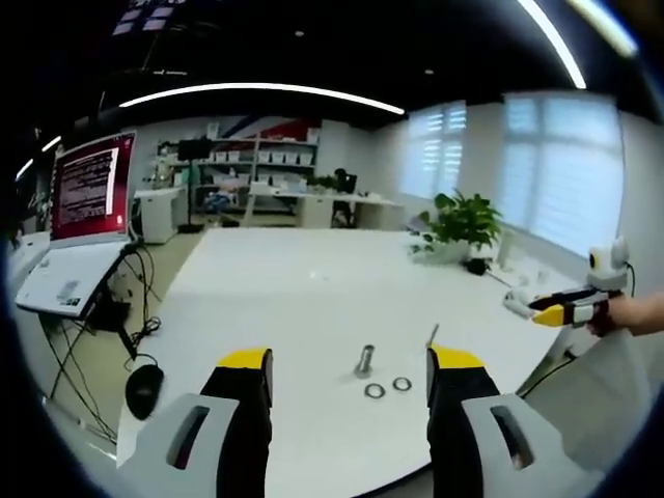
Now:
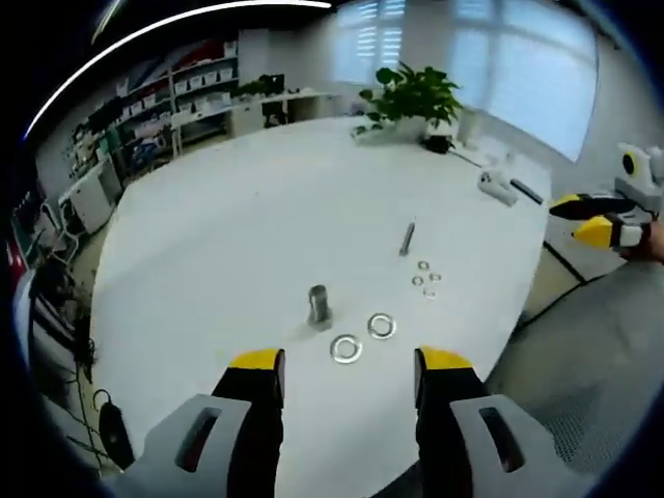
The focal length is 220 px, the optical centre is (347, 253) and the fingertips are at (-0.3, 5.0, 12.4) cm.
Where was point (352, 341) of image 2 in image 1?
[381, 389]
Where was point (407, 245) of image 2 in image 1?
[432, 337]
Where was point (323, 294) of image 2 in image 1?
[371, 351]
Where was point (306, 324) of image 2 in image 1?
[352, 371]
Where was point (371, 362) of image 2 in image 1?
[391, 404]
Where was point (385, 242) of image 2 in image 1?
[417, 333]
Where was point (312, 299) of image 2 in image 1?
[365, 352]
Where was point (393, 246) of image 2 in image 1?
[422, 336]
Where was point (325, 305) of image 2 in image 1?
[371, 358]
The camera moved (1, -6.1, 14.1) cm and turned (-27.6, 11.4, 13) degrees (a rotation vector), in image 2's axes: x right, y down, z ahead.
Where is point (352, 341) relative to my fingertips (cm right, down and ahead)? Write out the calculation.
Same point in image 1: (381, 389)
Lens distortion: too large to triangulate
Depth by eye ≈ 24.6 cm
Right of the camera ≈ 0.5 cm
Down from the camera ≈ 10.4 cm
Offset = (right, down, depth) − fingertips = (0.5, 10.4, 24.6) − (-0.3, 5.0, 12.4) = (0.8, 5.4, 12.2) cm
If I closed now, would that point be between the fingertips? no
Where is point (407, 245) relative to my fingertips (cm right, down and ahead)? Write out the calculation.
Same point in image 1: (432, 337)
Lens distortion: too large to triangulate
Depth by eye ≈ 33.7 cm
Right of the camera ≈ 9.4 cm
Down from the camera ≈ -1.3 cm
Offset = (right, down, depth) − fingertips = (9.4, -1.3, 33.7) − (-0.3, 5.0, 12.4) = (9.7, -6.3, 21.3) cm
If I closed now, would that point be between the fingertips? no
